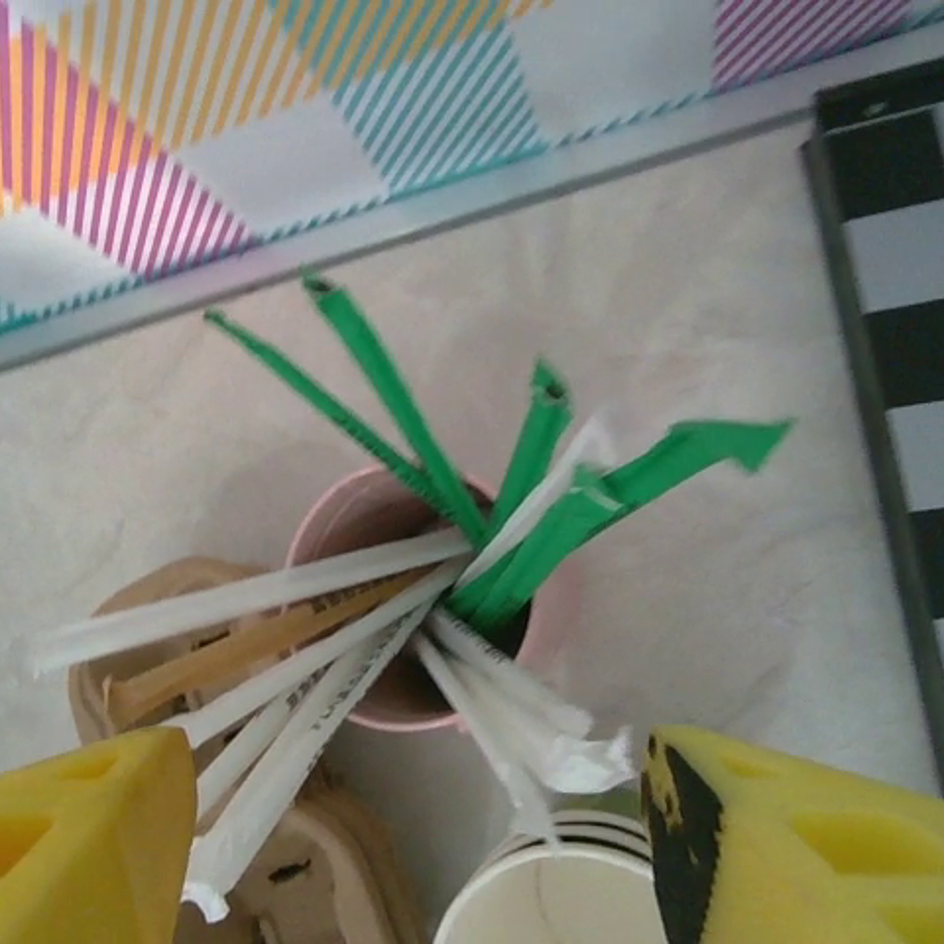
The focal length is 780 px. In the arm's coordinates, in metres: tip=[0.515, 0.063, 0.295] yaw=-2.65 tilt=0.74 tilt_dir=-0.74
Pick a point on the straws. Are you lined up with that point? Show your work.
Straws: at (494, 533)
Going straight down, the gripper lands at: (546, 705)
Error right in the picture ≈ -0.022 m
Error up in the picture ≈ 0.054 m
Picture right, in the arm's axes = (cos(yaw), sin(yaw)) = (cos(-2.65), sin(-2.65)) = (-0.882, -0.472)
Picture up, in the arm's axes = (-sin(yaw), cos(yaw)) = (0.472, -0.882)
Move = error right × picture right + error up × picture up = -0.022 × (-0.882, -0.472) + 0.054 × (0.472, -0.882) = (0.045, -0.037) m
Goal = tip + move = (0.515, 0.063) + (0.045, -0.037) = (0.560, 0.026) m
Length of the move = √(0.045² + (-0.037)²) = 0.058 m
Lined up (within 0.02 m)? 0.058 ≥ 0.02, so no
